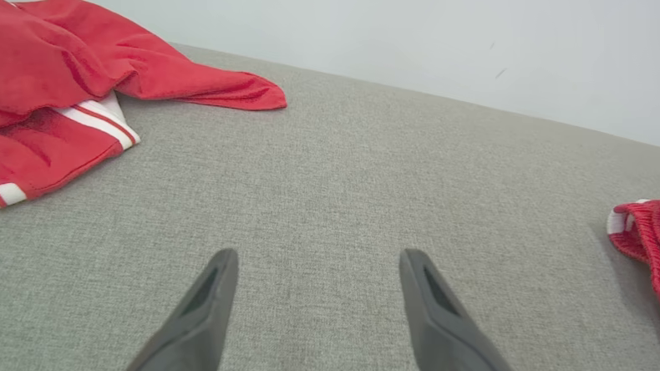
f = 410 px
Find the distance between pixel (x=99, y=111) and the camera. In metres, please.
0.256 m
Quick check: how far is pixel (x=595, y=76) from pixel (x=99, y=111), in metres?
0.690 m
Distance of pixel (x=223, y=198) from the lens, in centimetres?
23.6 cm
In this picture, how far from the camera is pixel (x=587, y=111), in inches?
26.9 in
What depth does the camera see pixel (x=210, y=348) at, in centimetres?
7.8 cm
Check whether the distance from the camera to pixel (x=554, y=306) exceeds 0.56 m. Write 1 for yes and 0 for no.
0
